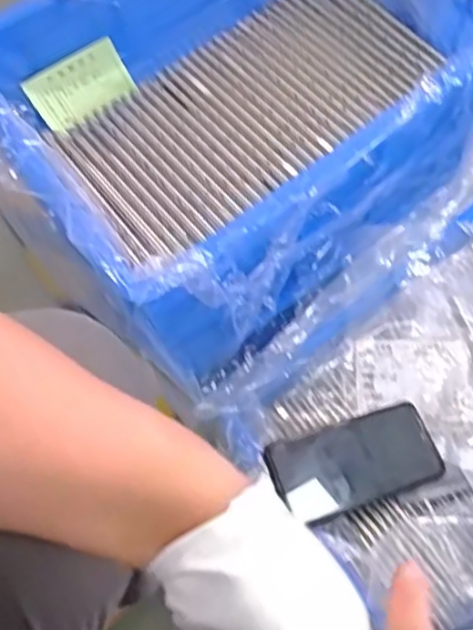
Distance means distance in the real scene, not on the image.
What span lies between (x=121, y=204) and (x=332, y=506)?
12.75 inches

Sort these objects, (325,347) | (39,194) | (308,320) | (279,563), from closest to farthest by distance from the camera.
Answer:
(279,563)
(39,194)
(308,320)
(325,347)

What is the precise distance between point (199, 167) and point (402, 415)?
1.016ft

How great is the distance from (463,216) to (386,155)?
0.194 meters

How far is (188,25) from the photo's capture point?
67.2 cm

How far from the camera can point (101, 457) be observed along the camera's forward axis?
29.2 centimetres

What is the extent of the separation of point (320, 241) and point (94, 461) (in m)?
0.343

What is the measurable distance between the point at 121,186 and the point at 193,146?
0.242 ft

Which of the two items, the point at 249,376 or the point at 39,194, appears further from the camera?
the point at 249,376

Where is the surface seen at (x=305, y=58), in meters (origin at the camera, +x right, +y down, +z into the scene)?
(0.066, -0.246, 0.625)

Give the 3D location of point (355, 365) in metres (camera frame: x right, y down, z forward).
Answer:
(0.122, 0.049, 0.699)

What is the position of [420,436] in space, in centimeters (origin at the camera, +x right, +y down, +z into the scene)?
(17.7, 11.4, 66.3)

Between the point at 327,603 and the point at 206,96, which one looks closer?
the point at 327,603

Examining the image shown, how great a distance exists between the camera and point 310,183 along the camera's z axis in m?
0.494

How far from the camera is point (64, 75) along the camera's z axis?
0.633 meters

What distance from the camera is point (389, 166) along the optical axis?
0.547 metres

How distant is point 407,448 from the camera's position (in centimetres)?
65.7

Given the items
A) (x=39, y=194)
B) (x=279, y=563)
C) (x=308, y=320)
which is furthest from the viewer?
(x=308, y=320)

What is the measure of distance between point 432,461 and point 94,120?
453 millimetres

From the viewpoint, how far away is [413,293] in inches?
28.03

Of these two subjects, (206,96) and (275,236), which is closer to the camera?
(275,236)

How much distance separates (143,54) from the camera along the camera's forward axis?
66.7cm

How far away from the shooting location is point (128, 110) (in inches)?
25.00
